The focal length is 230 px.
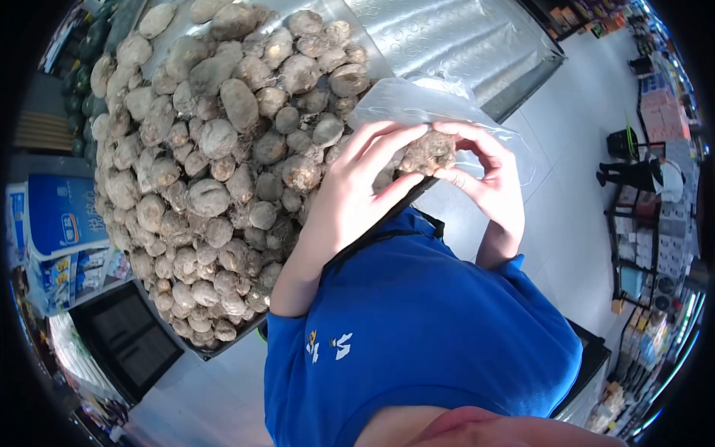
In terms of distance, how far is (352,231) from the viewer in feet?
0.684

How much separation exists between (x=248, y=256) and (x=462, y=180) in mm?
329

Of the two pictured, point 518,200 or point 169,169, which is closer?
point 518,200

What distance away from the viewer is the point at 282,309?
0.969 feet

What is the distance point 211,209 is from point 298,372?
25.0 centimetres

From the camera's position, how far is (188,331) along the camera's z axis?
1.399ft

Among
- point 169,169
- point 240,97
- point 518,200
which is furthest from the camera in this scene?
point 169,169

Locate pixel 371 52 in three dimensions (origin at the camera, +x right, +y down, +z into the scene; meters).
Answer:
(0.022, -0.273, 0.297)

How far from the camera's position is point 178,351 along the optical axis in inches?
59.74

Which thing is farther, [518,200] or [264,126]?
[264,126]

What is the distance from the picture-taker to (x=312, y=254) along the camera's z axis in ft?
0.720

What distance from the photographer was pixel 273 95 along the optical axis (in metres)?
0.290

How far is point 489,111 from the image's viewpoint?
0.462 meters

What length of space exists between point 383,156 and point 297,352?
24.8 centimetres

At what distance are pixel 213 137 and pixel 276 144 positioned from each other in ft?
0.345

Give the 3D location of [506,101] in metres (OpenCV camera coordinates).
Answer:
(0.387, -0.316, 0.450)

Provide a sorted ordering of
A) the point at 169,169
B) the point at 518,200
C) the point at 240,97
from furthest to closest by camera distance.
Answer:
the point at 169,169 → the point at 240,97 → the point at 518,200

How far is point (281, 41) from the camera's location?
0.250 metres

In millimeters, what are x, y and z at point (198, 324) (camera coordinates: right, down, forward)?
(-381, 247, 424)

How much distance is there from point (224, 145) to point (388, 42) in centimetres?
34.9

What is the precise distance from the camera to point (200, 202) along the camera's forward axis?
27.8cm

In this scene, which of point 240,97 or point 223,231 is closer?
point 240,97

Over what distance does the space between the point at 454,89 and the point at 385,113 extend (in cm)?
24.4
